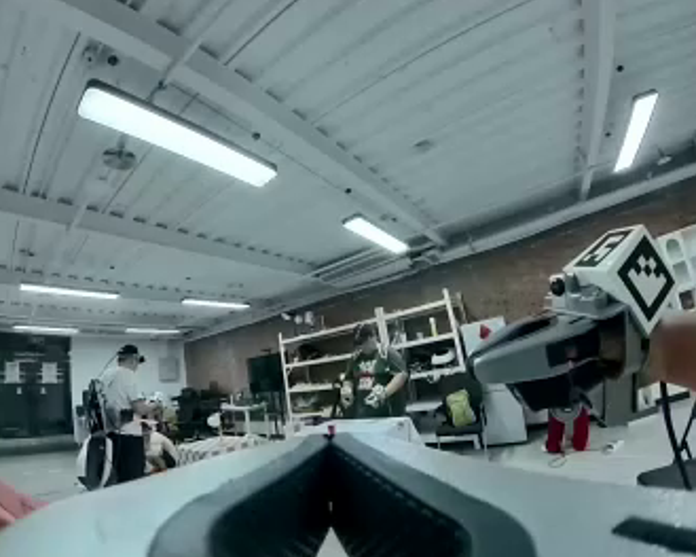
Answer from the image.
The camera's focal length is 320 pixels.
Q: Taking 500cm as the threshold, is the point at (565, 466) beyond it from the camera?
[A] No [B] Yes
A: A
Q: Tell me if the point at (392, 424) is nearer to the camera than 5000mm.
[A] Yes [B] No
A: A
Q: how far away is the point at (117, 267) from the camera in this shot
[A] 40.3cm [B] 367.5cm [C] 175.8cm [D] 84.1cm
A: B
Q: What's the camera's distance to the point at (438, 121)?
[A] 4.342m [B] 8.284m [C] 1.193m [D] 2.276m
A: D
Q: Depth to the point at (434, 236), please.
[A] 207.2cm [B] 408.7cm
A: B
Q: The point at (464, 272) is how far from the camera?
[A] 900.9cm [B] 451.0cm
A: B
